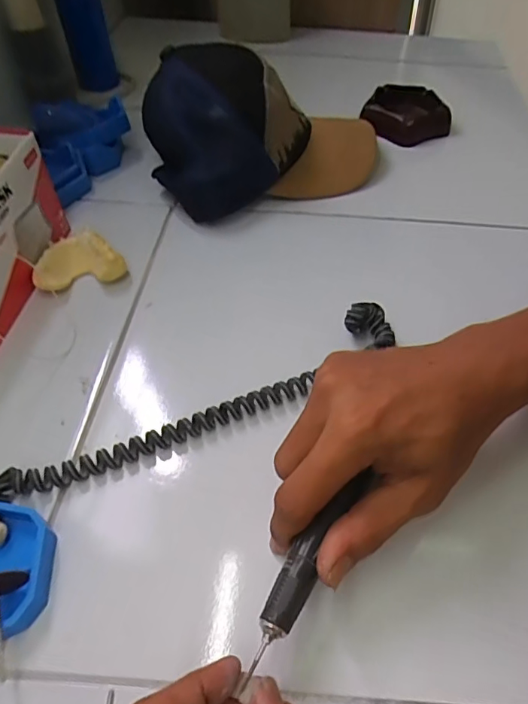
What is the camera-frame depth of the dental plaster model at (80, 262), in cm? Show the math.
Edge pixels: (32, 278), (125, 261)
Real size parallel to the image plane ≈ 7.8 cm
Size in the image = sqrt((125 - 32)^2 + (278 - 261)^2) = 95 px
Focal length ≈ 490 px
Depth = focal length * real size / size in the image = 490 * 7.8 / 95 = 40.2 cm
